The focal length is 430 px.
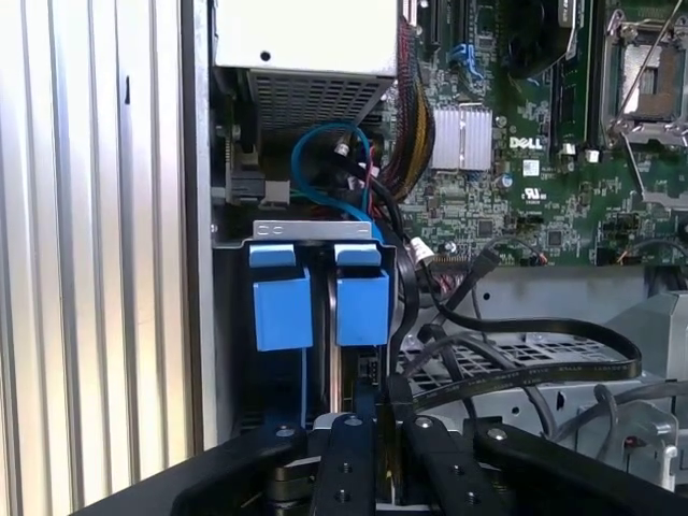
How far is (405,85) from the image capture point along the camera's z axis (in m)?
0.22

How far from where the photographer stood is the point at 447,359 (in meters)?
0.24

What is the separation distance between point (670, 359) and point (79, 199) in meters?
0.39

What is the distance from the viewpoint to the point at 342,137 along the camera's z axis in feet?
0.73

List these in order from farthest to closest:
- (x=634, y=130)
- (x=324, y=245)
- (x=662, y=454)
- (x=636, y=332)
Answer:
(x=634, y=130) > (x=636, y=332) > (x=662, y=454) > (x=324, y=245)

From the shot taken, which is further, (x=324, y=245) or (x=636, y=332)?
(x=636, y=332)

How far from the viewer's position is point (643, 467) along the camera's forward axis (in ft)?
0.66

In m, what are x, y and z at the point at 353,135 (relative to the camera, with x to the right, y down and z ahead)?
(0.004, -0.066, 0.222)

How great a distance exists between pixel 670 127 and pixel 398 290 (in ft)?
0.92

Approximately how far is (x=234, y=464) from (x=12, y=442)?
293 mm

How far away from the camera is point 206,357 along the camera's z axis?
143 mm

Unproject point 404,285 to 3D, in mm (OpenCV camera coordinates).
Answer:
(28, 11, 197)

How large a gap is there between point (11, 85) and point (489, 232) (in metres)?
0.34

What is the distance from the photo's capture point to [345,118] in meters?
0.20

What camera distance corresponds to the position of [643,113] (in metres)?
0.32

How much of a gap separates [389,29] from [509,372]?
0.14 meters

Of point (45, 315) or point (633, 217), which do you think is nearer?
point (45, 315)

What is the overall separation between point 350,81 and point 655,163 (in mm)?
303

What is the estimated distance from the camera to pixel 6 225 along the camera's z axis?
0.911 feet

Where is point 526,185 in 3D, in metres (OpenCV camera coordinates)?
(0.135, -0.058, 0.316)

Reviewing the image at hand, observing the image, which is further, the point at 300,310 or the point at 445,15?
the point at 445,15

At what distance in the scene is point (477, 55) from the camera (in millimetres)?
300

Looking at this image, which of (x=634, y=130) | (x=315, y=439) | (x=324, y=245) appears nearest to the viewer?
(x=315, y=439)
